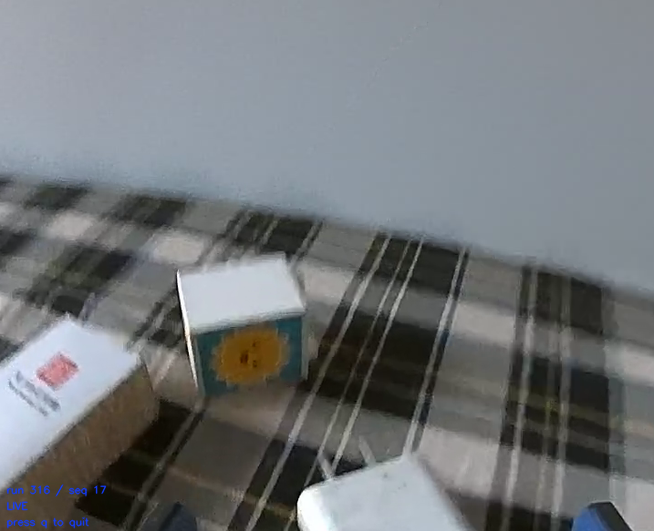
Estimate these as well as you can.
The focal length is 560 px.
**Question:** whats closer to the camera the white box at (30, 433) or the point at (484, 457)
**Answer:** The white box at (30, 433).

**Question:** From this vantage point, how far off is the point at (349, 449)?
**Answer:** 15.3 centimeters.

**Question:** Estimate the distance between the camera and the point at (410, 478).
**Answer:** 12.2 centimeters.

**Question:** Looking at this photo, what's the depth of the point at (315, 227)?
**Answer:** 25.5 centimeters.

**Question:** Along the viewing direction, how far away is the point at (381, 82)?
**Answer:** 22.6 centimeters.

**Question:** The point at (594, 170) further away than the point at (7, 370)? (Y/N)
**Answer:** Y.

